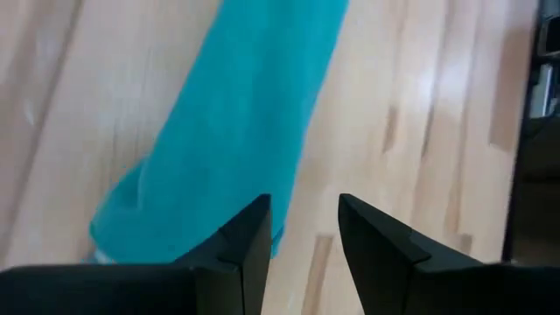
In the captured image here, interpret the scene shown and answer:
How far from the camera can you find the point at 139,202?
0.490 ft

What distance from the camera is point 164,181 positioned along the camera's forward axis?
0.505 feet

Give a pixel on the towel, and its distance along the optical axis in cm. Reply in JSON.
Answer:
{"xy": [236, 131], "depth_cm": 17.1}

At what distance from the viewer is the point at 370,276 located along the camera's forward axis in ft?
0.257

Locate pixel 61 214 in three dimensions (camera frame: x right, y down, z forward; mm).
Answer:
(-107, 26, 136)

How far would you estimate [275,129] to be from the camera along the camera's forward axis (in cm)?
18.1

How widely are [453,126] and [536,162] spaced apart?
139 mm

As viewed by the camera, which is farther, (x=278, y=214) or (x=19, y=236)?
(x=278, y=214)

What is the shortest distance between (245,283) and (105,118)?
0.127 m

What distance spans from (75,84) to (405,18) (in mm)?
244

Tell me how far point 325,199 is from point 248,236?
14.0cm

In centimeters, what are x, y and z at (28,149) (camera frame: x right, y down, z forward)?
(-11.9, -0.5, 13.1)

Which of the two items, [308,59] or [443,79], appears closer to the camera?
[308,59]

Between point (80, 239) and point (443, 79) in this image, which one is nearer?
point (80, 239)

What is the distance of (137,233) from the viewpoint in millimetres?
149

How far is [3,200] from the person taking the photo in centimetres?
12.7

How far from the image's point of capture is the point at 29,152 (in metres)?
0.131

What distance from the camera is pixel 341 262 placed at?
0.211 metres
